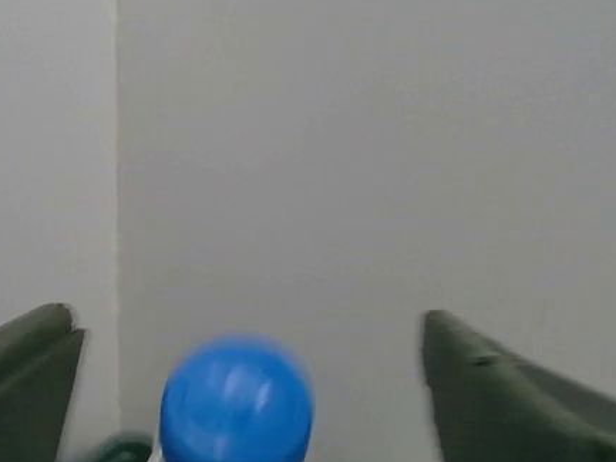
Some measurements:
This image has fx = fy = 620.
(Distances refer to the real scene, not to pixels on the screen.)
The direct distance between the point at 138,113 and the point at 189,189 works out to 3.0 inches.
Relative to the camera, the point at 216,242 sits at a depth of 19.6 inches.
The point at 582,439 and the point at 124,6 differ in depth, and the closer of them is the point at 582,439.
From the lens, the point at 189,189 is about 19.5 inches away.
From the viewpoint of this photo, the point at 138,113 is 19.6 inches away.
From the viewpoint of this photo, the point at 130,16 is 19.0 inches away.
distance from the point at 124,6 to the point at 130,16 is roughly 0.4 inches
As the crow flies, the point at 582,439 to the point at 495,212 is 14.3 inches.
